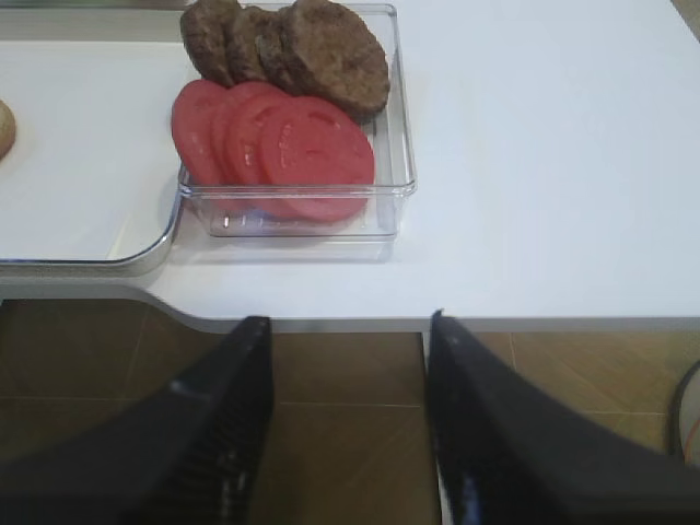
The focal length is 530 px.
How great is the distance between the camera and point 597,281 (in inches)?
12.88

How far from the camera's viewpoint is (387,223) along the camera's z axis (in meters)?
0.344

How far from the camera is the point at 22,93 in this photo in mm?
411

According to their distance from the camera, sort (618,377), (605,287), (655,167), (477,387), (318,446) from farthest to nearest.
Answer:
(618,377), (318,446), (655,167), (605,287), (477,387)

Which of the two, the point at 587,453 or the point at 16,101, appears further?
the point at 16,101

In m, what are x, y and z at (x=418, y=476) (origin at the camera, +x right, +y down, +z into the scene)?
(0.131, 0.464, 1.083)

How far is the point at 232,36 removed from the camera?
1.177 feet

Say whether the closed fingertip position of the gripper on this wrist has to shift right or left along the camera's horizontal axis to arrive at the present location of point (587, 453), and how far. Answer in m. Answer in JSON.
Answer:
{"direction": "right", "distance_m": 0.028}

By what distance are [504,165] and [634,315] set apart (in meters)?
0.133

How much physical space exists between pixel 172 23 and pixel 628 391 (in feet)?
4.072

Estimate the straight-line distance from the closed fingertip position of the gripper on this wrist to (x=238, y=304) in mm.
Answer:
198

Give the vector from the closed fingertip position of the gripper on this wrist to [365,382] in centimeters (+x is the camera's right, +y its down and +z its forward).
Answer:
(2.9, 28.1, 107.7)

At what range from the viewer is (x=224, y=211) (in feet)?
1.056

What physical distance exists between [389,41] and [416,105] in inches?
2.04

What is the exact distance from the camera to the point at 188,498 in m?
0.064

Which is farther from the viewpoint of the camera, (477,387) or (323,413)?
(323,413)

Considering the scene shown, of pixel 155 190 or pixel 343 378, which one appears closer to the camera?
pixel 155 190

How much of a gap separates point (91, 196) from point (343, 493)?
0.895 meters

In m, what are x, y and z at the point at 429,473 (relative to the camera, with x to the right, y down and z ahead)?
(0.154, 0.459, 1.087)

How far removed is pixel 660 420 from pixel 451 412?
1.350 meters

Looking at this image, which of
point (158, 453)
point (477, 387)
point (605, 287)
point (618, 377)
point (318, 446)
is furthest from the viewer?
point (618, 377)

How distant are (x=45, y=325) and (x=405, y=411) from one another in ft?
2.783

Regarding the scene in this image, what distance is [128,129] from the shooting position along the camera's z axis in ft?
1.283

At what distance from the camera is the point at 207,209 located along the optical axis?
318 millimetres

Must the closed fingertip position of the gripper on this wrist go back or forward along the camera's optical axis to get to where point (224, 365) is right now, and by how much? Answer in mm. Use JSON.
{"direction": "back", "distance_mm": 30}

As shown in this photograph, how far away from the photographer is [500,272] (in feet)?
1.078

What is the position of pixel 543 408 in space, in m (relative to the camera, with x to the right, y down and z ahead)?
(0.028, 0.024, 0.078)
